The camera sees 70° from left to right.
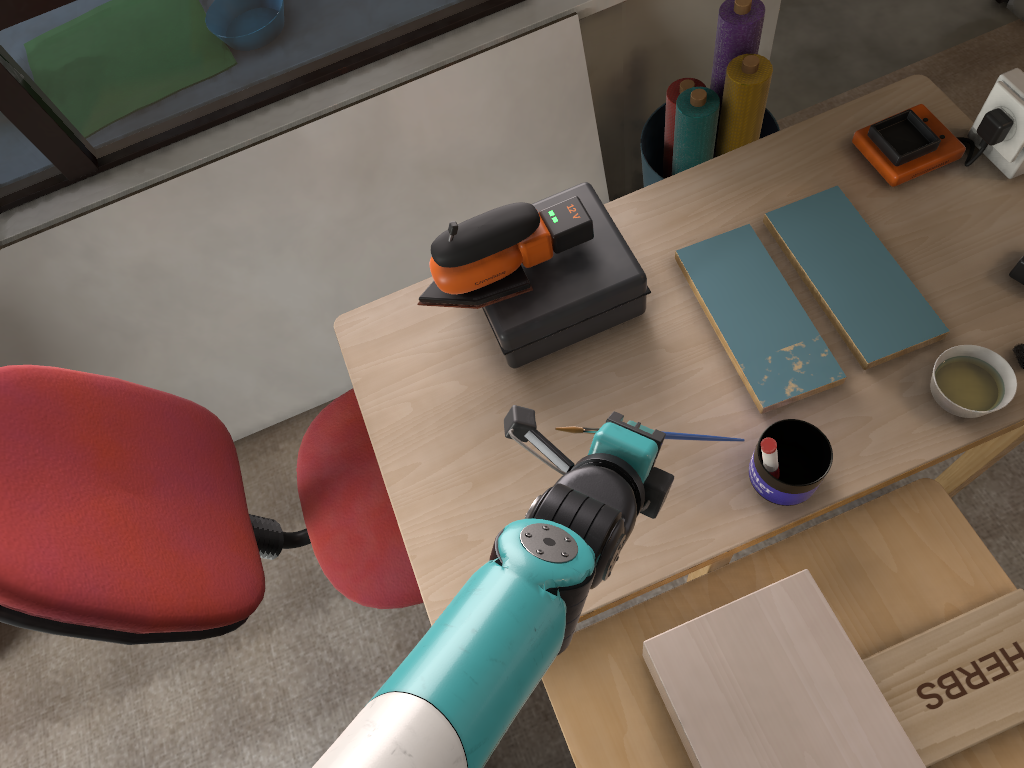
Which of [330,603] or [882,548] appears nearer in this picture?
[882,548]

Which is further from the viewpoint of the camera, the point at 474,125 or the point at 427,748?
the point at 474,125

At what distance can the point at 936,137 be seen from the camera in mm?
1088

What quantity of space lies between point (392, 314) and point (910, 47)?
6.484 feet

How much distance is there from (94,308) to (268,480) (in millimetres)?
589

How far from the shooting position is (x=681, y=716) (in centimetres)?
76.7

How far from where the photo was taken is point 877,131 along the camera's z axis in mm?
1109

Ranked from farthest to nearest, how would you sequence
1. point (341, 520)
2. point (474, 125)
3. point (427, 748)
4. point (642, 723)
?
point (474, 125) > point (341, 520) > point (642, 723) > point (427, 748)

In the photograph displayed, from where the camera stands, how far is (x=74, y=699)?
172.7 cm

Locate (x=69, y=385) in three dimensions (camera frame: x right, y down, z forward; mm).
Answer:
(-622, 2, 1033)

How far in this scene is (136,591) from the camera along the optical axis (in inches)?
37.15

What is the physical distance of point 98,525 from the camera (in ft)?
3.150

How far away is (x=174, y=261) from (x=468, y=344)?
819 millimetres

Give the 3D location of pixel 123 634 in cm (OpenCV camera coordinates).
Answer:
(-49.6, 31.9, 93.8)

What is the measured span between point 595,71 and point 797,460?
1.124 meters

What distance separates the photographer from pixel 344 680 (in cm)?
165.4

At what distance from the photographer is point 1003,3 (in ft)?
7.358

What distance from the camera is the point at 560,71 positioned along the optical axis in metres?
1.547

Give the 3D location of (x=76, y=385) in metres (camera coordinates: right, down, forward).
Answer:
(-0.618, 0.002, 1.043)

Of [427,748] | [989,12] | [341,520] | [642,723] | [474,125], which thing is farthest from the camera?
[989,12]

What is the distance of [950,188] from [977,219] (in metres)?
0.064

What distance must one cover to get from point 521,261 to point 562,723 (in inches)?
23.09

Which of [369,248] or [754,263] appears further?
[369,248]
